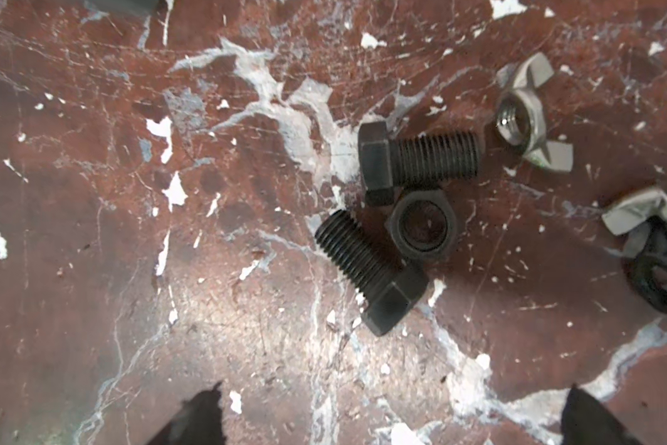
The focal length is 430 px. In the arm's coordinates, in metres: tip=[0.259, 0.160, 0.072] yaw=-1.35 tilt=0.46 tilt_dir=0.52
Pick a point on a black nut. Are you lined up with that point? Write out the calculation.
Black nut: pixel (419, 225)
Going straight down, the gripper lands at: (402, 333)
Offset right in the image ≈ 0.004 m
Offset up in the image ≈ 0.029 m
Image right, in the arm's axes = (cos(yaw), sin(yaw)) = (cos(-1.35), sin(-1.35)) = (0.219, -0.976)
Image up, in the arm's axes = (-sin(yaw), cos(yaw)) = (0.976, 0.219)
Move = offset right × image right + offset up × image up = 0.004 × (0.219, -0.976) + 0.029 × (0.976, 0.219) = (0.029, 0.002) m
New position = tip + move = (0.259, 0.160) + (0.029, 0.002) = (0.288, 0.162) m
Length of the move = √(0.029² + 0.002²) = 0.029 m
Lined up (within 0.02 m)? 0.029 ≥ 0.02, so no
